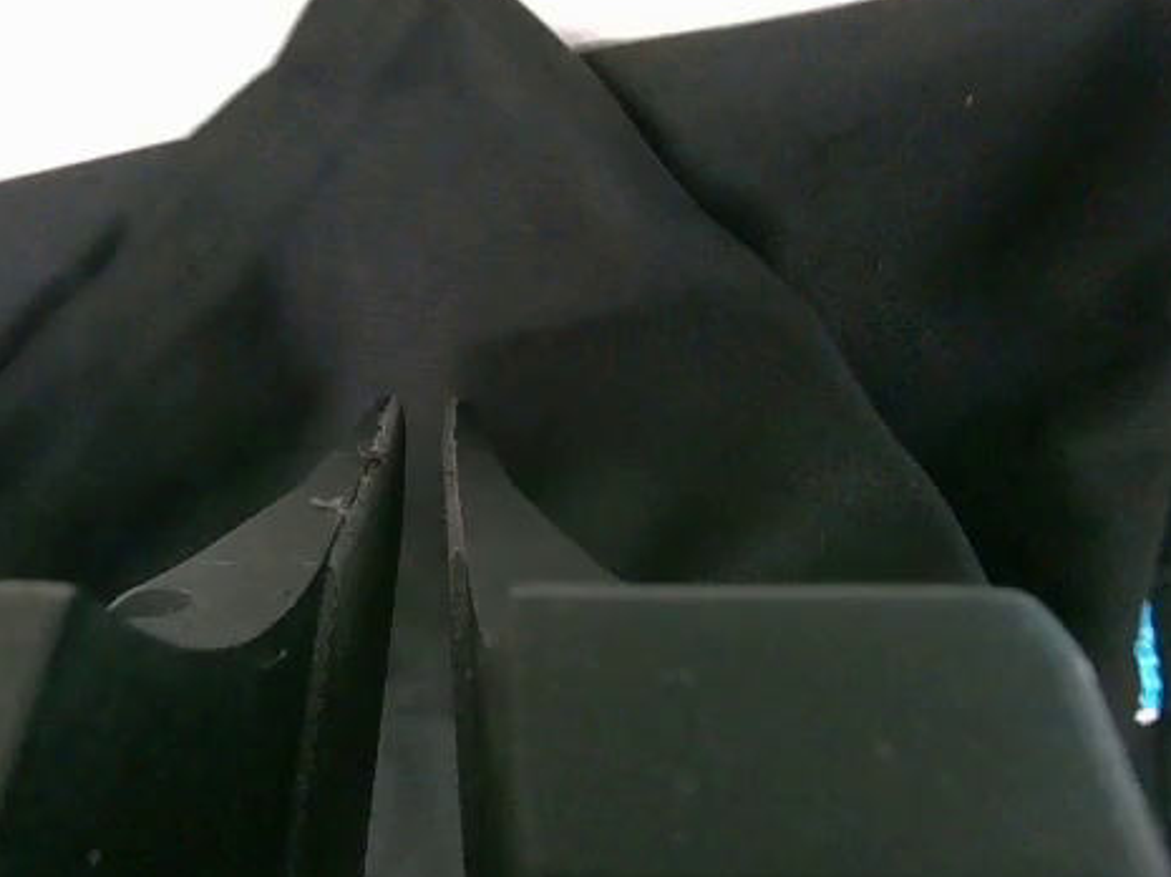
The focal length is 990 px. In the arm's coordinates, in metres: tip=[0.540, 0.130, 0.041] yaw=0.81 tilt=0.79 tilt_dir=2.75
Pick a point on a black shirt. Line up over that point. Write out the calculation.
Black shirt: pixel (439, 255)
Going straight down, the gripper lands at: (449, 406)
Error right in the image ≈ -0.002 m
Error up in the image ≈ 0.023 m
Image right, in the arm's axes = (cos(yaw), sin(yaw)) = (cos(0.81), sin(0.81)) = (0.689, 0.724)
Image up, in the arm's axes = (-sin(yaw), cos(yaw)) = (-0.724, 0.689)
Move = error right × image right + error up × image up = -0.002 × (0.689, 0.724) + 0.023 × (-0.724, 0.689) = (-0.018, 0.014) m
Target = tip + move = (0.540, 0.130) + (-0.018, 0.014) = (0.522, 0.144) m
Distance to move = √((-0.018)² + 0.014²) = 0.023 m
Lined up already (within 0.02 m)? 0.023 ≥ 0.02, so no
